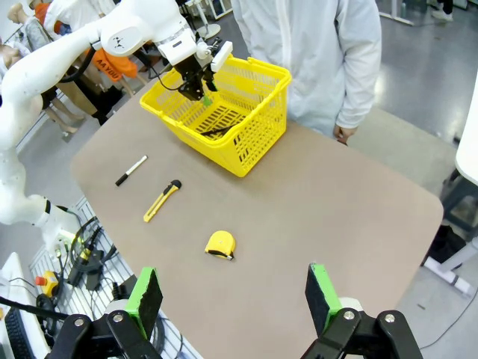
I'm about to grab the tape measure located at (x=222, y=244). How wide is it? [mm] Leave out the unit. Answer: 61
